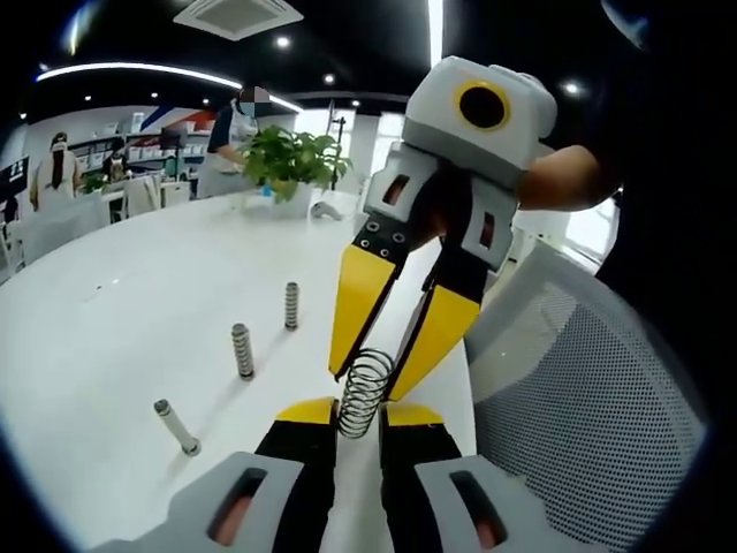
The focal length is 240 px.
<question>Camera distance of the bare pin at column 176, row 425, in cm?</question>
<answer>Estimated at 10.0 centimeters.</answer>
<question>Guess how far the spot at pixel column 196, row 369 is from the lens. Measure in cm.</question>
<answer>It's about 18.6 centimeters away.</answer>
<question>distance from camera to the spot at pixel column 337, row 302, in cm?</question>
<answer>It's about 8.6 centimeters away.</answer>
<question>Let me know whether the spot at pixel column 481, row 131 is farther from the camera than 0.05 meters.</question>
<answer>Yes.</answer>
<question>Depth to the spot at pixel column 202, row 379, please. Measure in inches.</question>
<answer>7.0 inches, roughly.</answer>
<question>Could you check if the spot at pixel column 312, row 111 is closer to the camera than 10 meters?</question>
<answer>Yes.</answer>
